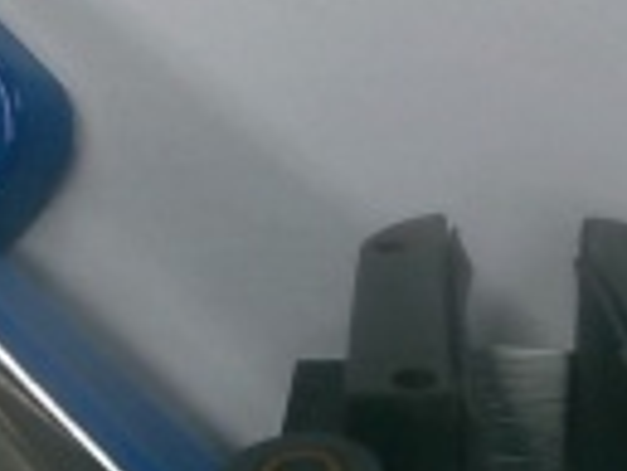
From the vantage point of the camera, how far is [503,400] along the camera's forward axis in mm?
88

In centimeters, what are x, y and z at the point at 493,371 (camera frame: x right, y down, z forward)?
(1.5, 1.1, 8.8)

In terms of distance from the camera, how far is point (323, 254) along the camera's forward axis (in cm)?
12.0

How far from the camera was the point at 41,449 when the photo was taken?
0.287ft

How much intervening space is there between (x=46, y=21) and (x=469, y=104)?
5.3 centimetres

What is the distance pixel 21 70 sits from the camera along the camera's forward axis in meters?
0.123

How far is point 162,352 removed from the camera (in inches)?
4.85

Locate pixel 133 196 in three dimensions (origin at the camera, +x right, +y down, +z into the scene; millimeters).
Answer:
(-21, -5, 126)

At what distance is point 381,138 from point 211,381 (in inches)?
1.32

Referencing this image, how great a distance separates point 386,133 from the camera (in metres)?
0.119

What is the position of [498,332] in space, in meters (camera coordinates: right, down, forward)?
(0.020, 0.011, 0.114)

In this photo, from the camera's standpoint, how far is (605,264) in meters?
0.085

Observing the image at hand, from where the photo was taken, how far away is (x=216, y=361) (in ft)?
0.398

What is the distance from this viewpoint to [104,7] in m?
0.130
